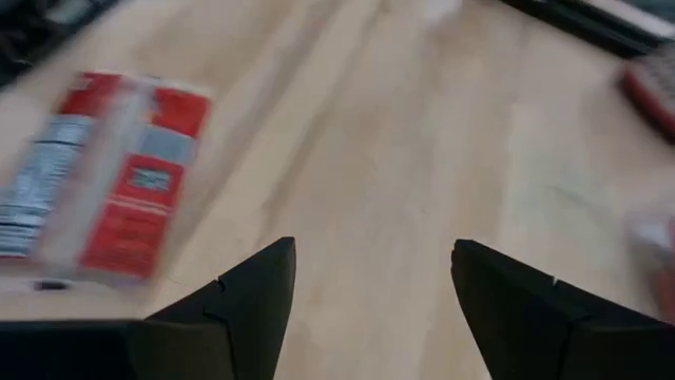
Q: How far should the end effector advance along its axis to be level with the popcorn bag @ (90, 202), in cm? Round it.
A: 13 cm.
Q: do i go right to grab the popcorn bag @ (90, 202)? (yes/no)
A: No.
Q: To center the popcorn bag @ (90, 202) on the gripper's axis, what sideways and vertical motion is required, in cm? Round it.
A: 19 cm left; 4 cm down.
